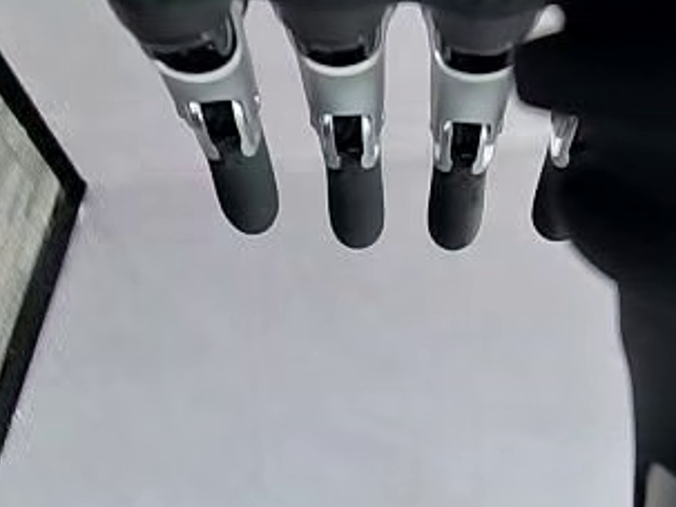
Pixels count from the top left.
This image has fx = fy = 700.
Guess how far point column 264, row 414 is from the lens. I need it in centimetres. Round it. 111 centimetres
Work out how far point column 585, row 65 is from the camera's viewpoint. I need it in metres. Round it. 0.06 metres
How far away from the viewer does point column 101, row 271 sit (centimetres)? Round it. 135 centimetres
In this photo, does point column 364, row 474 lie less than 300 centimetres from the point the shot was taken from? Yes
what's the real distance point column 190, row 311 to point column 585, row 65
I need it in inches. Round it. 49 inches
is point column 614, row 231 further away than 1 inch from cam Yes
